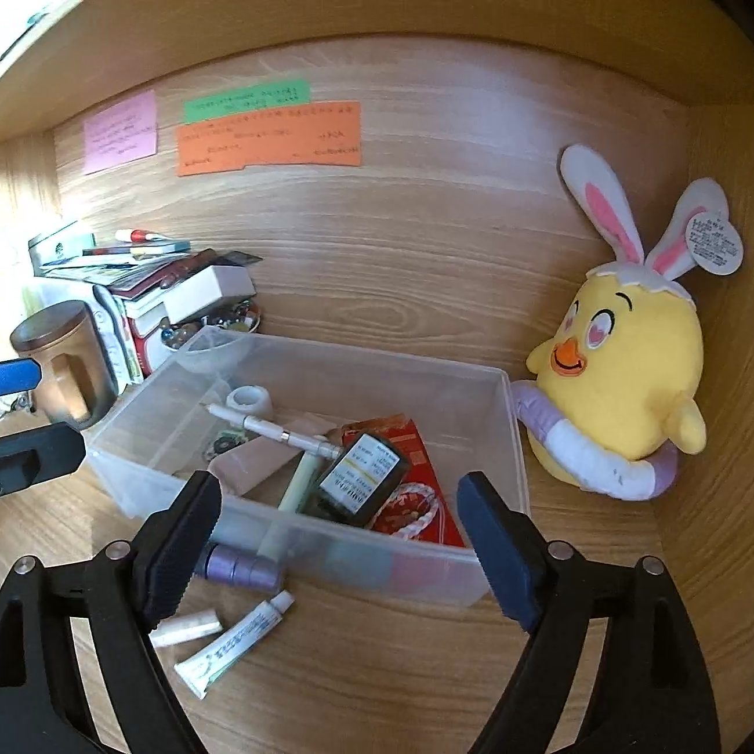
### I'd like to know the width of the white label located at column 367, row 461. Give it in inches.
1.1 in

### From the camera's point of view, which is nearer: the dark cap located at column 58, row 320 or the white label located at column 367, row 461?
the white label

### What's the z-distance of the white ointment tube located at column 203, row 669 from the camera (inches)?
5.3 in

